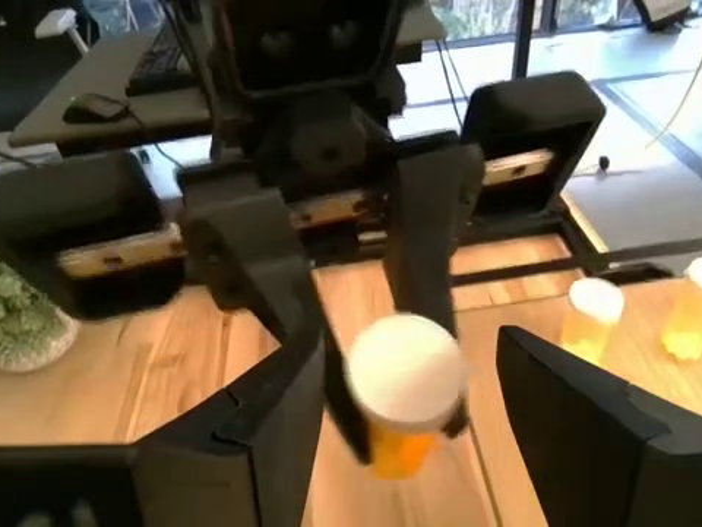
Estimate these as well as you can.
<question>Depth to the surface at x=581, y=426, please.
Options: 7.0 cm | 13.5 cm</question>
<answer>7.0 cm</answer>
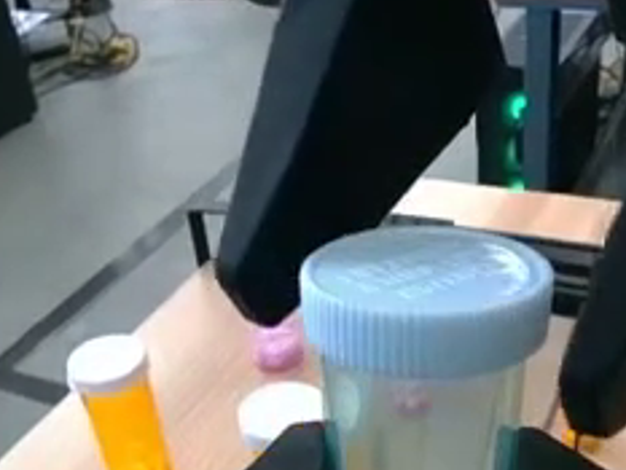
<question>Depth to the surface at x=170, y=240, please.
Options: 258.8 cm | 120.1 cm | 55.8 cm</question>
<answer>258.8 cm</answer>
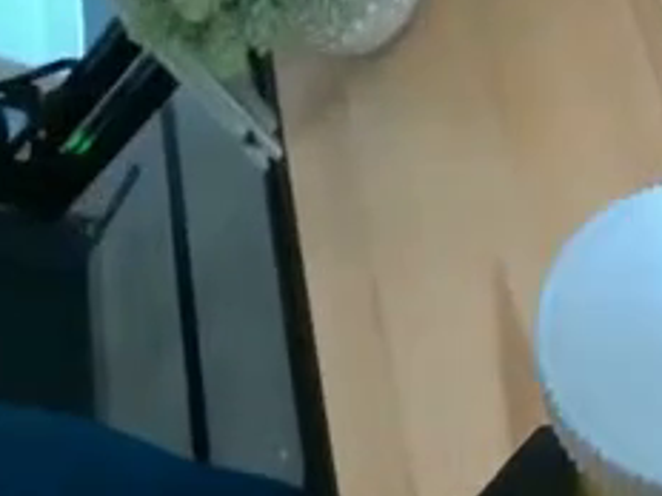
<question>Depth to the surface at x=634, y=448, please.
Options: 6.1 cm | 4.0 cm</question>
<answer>6.1 cm</answer>
